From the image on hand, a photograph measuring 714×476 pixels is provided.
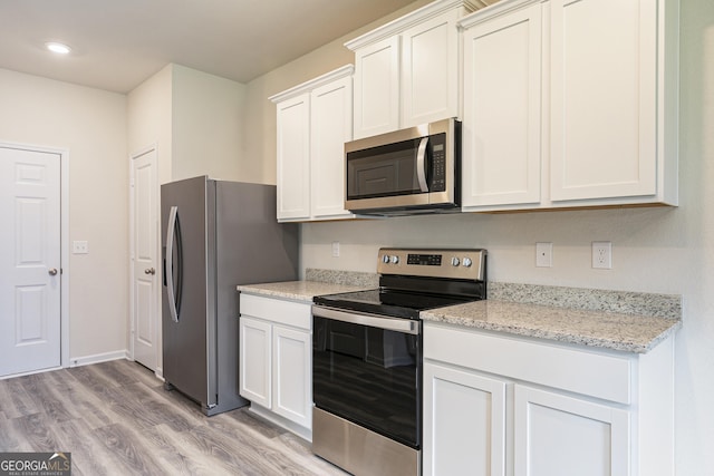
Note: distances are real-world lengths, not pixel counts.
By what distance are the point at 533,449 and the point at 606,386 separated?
369mm

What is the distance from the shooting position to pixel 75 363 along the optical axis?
4238 mm

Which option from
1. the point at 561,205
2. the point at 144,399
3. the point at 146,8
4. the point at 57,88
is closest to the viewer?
the point at 561,205

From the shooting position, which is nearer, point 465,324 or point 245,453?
point 465,324

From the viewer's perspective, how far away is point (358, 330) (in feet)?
7.19

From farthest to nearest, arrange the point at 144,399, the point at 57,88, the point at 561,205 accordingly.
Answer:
the point at 57,88 → the point at 144,399 → the point at 561,205

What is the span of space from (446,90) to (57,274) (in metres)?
4.00

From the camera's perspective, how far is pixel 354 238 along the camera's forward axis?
3131 millimetres

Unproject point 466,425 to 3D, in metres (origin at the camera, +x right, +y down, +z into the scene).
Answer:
(0.44, 0.75, 1.76)

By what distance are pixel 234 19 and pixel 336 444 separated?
2.77 meters

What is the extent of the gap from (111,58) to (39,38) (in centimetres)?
50

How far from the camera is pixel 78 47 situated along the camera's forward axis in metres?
3.43

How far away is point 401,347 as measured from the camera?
1.99 m

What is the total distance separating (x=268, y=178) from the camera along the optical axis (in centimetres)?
396

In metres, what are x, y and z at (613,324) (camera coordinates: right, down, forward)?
(0.94, 0.32, 1.61)

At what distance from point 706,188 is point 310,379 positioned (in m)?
2.06

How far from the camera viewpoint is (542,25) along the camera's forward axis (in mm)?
1812

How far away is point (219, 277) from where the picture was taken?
307cm

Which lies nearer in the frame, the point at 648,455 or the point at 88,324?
the point at 648,455

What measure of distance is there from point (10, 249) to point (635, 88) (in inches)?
188

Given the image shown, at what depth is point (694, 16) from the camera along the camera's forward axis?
171 cm

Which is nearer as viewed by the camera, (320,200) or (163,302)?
(320,200)

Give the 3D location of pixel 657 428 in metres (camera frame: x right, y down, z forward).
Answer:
(1.06, 0.67, 1.54)
